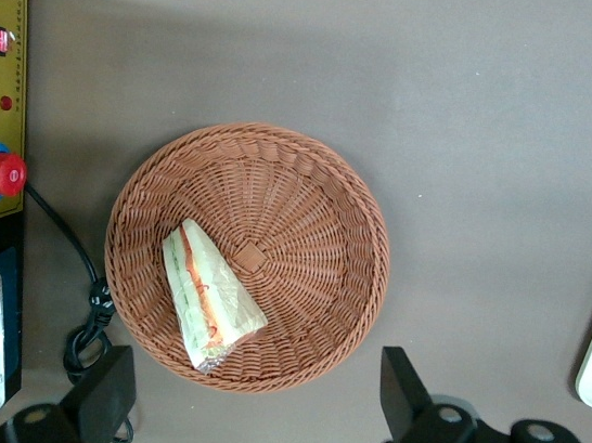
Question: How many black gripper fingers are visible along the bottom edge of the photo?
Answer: Two

Question: Tell me if the point at x=38, y=13 is beyond 200 mm from the camera. Write 1 for yes and 0 for no.
Answer: 1

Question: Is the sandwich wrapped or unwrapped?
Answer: Wrapped

Question: How far back from the lens is the point at x=387, y=14 in millimetres? Just the number.
Answer: 428

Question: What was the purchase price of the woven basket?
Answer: The photo cannot show that.

Question: Compared to the sandwich at x=209, y=294, how much farther from the lens is the point at x=378, y=442 in millimetres? Just the number.
Answer: 149

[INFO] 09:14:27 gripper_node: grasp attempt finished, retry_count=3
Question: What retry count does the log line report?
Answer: 3

Question: depth from camera for the red button at x=4, y=173
(in millimetres) Just the number.
Answer: 383

